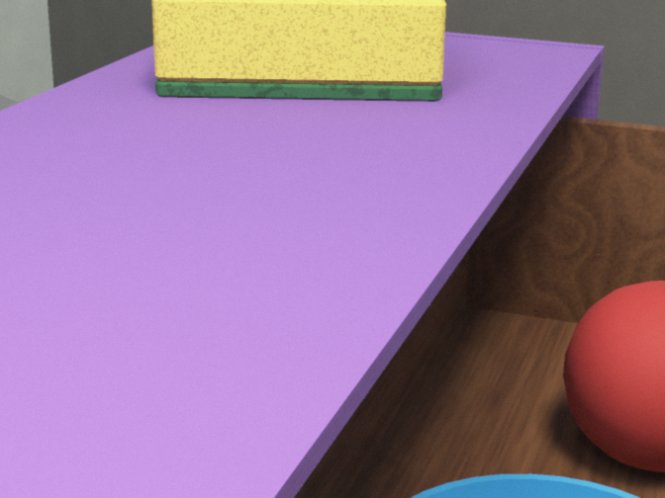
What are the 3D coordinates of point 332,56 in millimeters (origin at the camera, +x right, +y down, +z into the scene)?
(0, -72, 468)

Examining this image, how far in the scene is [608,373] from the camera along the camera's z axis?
450 millimetres

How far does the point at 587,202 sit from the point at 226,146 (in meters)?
0.22

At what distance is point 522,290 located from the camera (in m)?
0.60

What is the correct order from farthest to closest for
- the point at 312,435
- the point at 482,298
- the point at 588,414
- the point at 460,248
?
the point at 482,298
the point at 588,414
the point at 460,248
the point at 312,435

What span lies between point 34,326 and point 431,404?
10.51 inches

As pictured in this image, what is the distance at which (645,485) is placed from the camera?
467mm

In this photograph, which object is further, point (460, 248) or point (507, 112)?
point (507, 112)

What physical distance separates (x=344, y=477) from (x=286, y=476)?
0.23 metres

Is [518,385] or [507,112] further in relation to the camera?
[518,385]

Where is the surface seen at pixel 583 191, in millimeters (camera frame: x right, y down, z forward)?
(116, -27, 577)

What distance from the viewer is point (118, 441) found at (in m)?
0.24

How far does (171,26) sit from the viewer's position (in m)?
0.46

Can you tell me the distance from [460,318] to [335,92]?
0.567 feet

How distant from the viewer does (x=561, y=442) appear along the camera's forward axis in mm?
497

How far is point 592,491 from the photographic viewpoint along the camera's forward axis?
1.308 ft

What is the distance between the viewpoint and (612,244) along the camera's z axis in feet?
1.91
